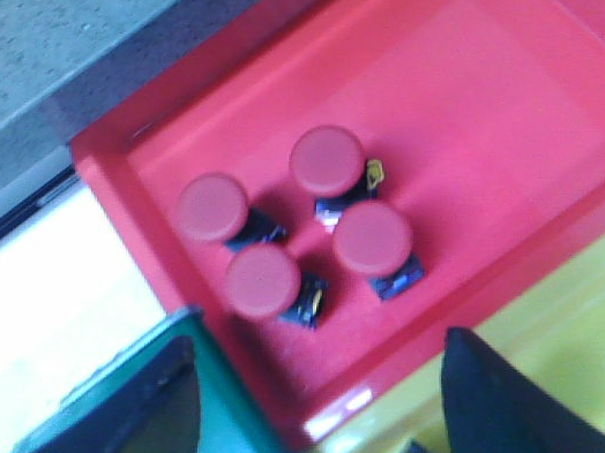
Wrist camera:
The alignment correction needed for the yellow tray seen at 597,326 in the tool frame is 5.7 inches to the right and 3.5 inches down.
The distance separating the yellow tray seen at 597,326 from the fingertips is 9.3 inches.
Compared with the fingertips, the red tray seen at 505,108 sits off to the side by 4.2 inches to the right.
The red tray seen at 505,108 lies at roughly 13.4 inches from the camera.
